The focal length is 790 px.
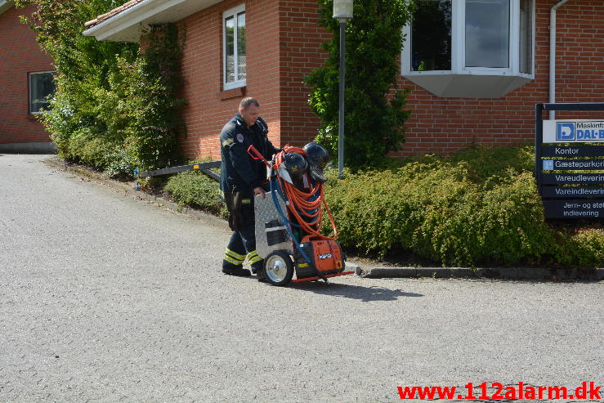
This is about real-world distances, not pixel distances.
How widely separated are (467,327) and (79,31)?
56.9 ft

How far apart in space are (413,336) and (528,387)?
1300 millimetres

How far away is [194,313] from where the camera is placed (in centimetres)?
661

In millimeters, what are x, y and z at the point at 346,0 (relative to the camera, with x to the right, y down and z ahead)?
(551, -2511, 9922)

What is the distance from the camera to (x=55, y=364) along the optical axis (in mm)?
5129

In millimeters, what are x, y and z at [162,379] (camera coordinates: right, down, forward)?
(-852, 1086, 4840)

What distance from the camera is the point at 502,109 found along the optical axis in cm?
1337

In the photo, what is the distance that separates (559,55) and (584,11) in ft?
2.94

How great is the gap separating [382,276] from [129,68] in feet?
34.0

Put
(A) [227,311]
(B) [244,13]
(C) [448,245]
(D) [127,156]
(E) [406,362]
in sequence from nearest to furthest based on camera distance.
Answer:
(E) [406,362] < (A) [227,311] < (C) [448,245] < (B) [244,13] < (D) [127,156]

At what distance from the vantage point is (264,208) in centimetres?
795

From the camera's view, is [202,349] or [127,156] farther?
[127,156]

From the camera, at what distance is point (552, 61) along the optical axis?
13.4 m

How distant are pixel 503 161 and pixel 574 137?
52.9 inches

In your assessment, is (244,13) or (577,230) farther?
(244,13)

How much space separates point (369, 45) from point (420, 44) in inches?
93.9

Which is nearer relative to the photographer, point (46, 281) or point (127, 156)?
point (46, 281)

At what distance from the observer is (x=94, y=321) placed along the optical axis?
6.27 metres

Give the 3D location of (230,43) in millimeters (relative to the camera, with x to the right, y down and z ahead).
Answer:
(-1304, -2859, 14398)

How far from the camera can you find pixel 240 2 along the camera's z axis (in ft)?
45.2

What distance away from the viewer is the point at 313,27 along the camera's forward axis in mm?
12477

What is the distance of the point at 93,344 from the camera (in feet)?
18.4

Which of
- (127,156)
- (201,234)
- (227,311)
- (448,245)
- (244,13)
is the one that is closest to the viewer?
(227,311)
